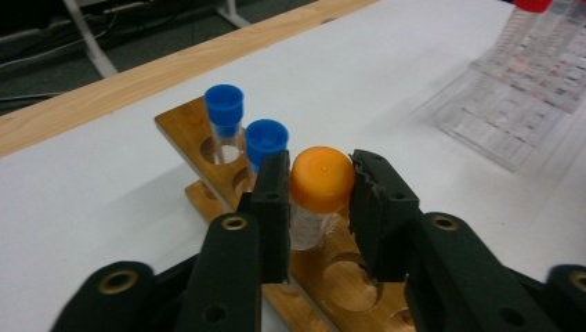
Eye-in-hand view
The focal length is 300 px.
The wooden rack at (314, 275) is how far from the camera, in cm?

The estimated depth of the wooden rack at (314, 275) from the camera is 11.7 centimetres.

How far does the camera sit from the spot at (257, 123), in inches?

The distance from the camera to the spot at (257, 123) is 3.9 inches.

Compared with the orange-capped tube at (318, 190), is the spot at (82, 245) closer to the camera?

No

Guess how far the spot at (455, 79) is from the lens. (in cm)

In this image, the depth of the spot at (455, 79) is roughly 35.3 centimetres.

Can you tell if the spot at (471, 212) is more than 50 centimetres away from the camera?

No

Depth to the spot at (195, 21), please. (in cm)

The camera sees the spot at (195, 21) at a depth of 175.3 centimetres.

